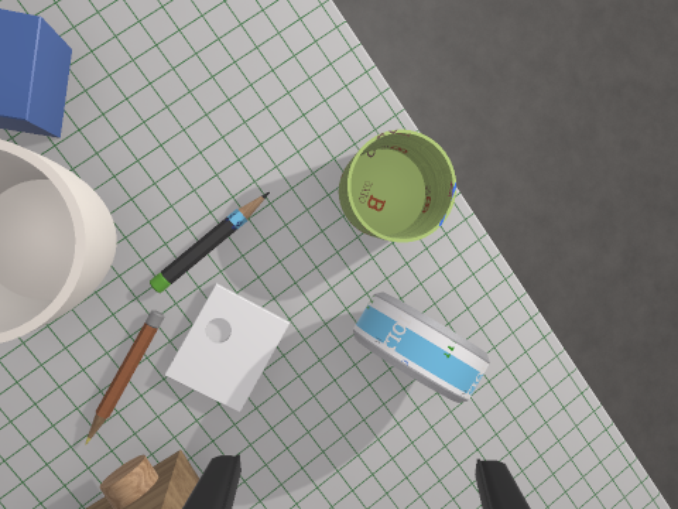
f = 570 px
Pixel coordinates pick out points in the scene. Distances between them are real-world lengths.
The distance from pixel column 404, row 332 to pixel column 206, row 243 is 14.2 cm.
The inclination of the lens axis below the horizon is 81 deg.
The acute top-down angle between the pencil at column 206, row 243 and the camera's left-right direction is 40 deg.
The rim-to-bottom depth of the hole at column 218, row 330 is 0.5 cm.
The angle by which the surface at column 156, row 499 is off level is 90 deg.
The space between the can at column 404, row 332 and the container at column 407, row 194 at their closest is 3.3 cm.
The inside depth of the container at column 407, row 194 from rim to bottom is 4.9 cm.
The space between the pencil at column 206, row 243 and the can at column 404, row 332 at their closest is 9.7 cm.
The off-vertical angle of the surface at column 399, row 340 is 53 deg.
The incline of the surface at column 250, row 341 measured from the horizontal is 0 deg.
